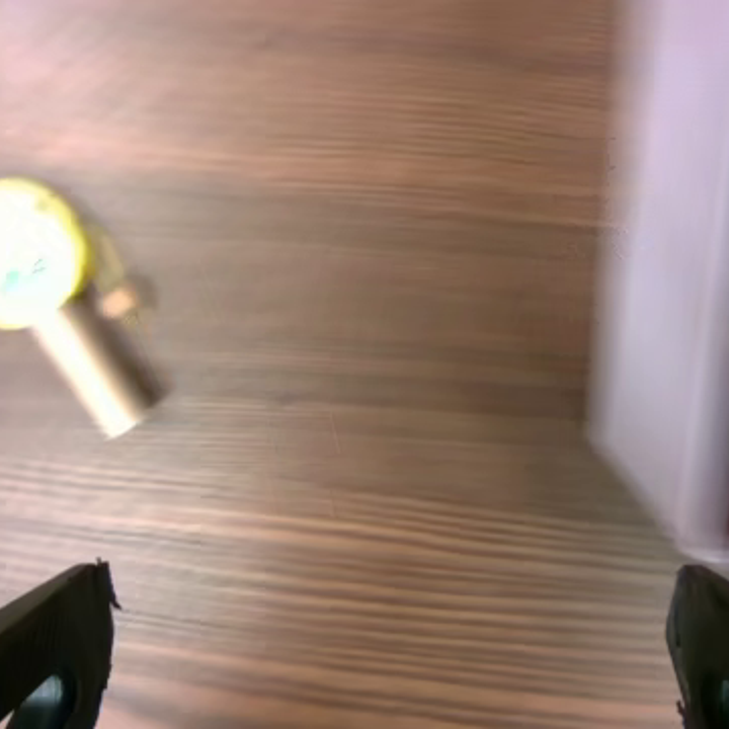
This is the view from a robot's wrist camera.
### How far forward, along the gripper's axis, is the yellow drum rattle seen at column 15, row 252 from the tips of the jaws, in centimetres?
Around 16.2 cm.

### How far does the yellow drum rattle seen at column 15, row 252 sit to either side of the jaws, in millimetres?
139 mm left.

